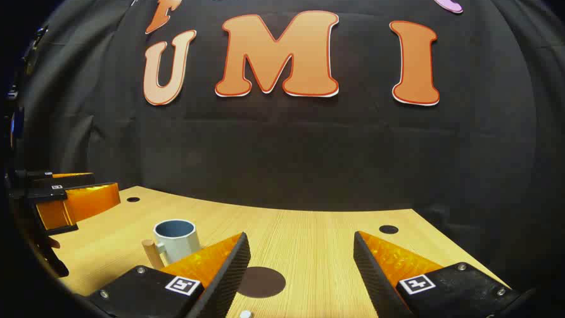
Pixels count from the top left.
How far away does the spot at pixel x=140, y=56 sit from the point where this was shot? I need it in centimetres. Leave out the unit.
63.9
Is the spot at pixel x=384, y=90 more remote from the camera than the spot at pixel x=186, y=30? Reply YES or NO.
NO
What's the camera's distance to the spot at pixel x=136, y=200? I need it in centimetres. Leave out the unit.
58.1
